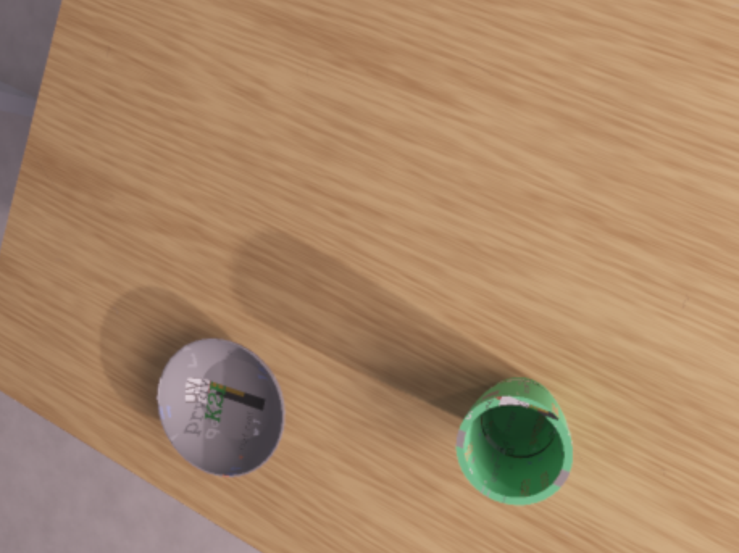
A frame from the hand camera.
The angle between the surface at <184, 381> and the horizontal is 47°.
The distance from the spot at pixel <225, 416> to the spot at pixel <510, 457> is 18.3 cm.
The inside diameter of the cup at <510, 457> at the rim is 4.5 cm.
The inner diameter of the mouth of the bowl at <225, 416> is 8.5 cm.
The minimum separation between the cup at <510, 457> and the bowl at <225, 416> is 11.0 cm.
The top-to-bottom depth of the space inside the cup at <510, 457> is 6.4 cm.
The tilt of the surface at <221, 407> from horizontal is 0°.
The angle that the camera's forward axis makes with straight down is 17°.
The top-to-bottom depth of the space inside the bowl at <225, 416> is 2.1 cm.
